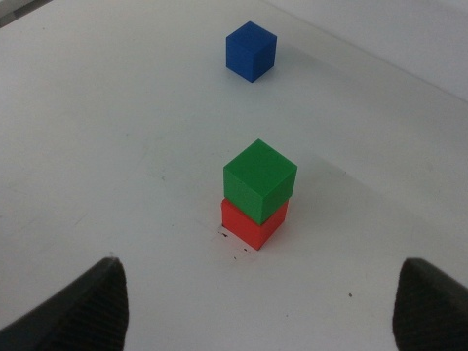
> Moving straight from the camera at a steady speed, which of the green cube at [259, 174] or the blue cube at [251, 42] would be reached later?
the blue cube
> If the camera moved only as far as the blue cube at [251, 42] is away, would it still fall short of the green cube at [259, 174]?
no
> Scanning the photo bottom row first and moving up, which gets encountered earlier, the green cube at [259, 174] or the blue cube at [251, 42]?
the green cube
